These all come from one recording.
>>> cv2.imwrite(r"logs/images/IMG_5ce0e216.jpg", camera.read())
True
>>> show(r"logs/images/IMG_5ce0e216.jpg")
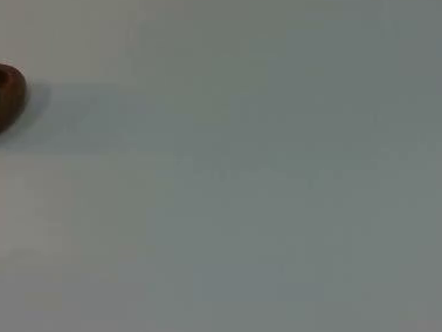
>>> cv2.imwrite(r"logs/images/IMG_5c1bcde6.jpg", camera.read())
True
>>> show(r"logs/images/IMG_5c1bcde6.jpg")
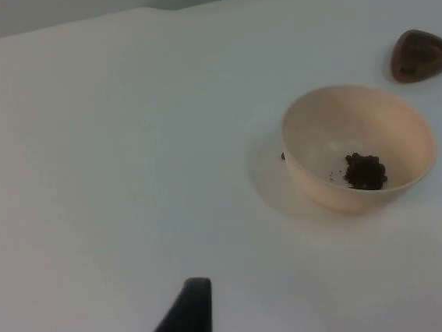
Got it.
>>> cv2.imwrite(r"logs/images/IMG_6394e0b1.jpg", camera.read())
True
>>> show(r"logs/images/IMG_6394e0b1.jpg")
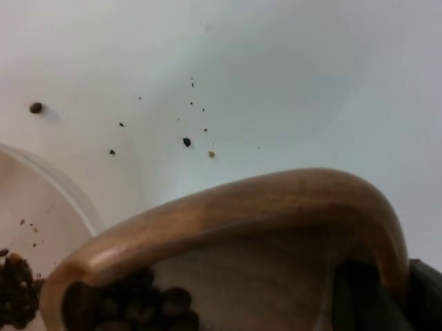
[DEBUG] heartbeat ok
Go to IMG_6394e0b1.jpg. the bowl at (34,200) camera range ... 27.9 cm
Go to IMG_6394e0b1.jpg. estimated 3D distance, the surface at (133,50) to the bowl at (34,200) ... 11.8 cm
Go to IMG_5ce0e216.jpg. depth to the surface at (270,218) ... 49.0 cm
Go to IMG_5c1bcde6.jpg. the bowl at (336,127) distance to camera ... 52.9 cm
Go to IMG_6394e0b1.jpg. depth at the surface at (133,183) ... 28.1 cm
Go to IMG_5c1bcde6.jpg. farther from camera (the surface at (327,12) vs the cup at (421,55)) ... the surface at (327,12)
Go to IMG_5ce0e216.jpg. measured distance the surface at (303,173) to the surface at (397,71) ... 14.0 cm
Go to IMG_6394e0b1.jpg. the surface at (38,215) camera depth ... 28.0 cm
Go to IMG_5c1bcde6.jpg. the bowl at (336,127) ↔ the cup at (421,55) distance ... 18.5 cm
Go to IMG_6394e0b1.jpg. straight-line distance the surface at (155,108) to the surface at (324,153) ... 11.6 cm
